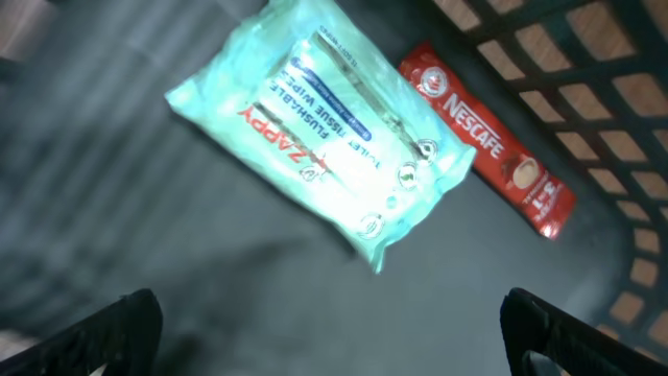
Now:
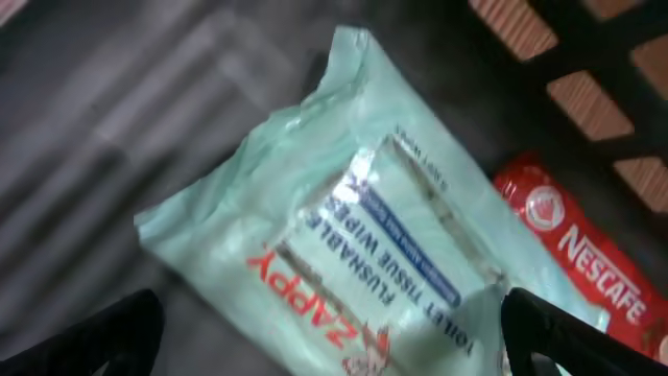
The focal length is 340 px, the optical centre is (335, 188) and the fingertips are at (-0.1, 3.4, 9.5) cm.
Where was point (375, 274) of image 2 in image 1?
[314, 119]
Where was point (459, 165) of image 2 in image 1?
[365, 50]
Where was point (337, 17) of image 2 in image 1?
out of view
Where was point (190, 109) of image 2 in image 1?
[189, 21]
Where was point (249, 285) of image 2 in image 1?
[240, 126]
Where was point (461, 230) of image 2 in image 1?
[369, 92]
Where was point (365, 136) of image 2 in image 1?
[301, 32]
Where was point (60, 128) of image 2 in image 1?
[104, 42]
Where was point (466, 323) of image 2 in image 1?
[375, 150]
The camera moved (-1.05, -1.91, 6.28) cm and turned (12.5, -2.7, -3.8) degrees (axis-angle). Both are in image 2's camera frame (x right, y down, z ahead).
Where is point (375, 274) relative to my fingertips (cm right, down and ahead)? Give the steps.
Match in image 1: (314, 119)
Lens distortion: small
Corrected for the turn = (314, 119) rotated by (-12.5, 2.7, 3.8) degrees = (332, 193)
Shift in y = 193 - 274 = -81 px
Pixels from centre = 193 - 188 = 5 px
Depth = (focal length × move down - pixels from centre × move ahead) / shift = (340 × (-1.91) - 5 × 6.28) / (-81) = (-649.4 - 31.4) / (-81) = -680.8 / (-81) = 8.4 cm
Right of the camera = (x - centre x) × depth / focal length = (375 - 335) × 8.4 / 340 = 1.0 cm
Down from the camera = (y - centre y) × depth / focal length = (274 - 188) × 8.4 / 340 = 2.1 cm
From the fingertips = (right, down, depth) - fingertips = (1.0, 2.1, 8.4) - (-0.1, 3.4, 9.5) = (1.1, -1.3, -1.1) cm
Between the fingers? maybe
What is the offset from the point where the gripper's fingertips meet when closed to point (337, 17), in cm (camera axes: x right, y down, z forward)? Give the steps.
Match in image 1: out of view, so can't triangulate
Estimated depth ≈ 10.5 cm
Right of the camera = (x - centre x) × depth / focal length = (337 - 335) × 10.5 / 340 = 0.1 cm
Down from the camera = (y - centre y) × depth / focal length = (17 - 188) × 10.5 / 340 = -5.3 cm
From the fingertips = (right, down, depth) - fingertips = (0.1, -5.3, 10.5) - (-0.1, 3.4, 9.5) = (0.2, -8.7, 1.0) cm
Between the fingers? no
